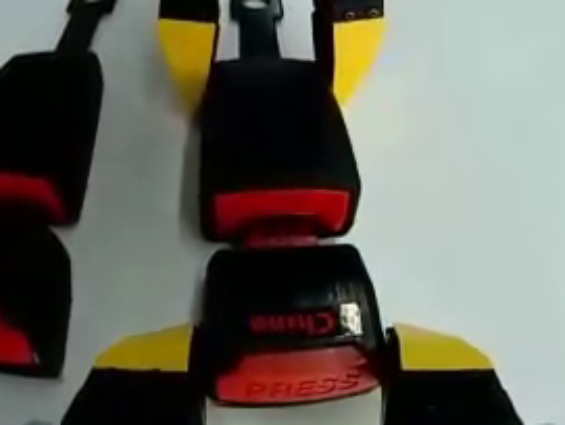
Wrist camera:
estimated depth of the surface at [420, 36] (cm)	23.5
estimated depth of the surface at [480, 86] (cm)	21.8
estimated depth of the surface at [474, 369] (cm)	8.8
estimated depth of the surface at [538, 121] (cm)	21.0
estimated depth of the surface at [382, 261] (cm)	16.0
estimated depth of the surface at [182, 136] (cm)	17.9
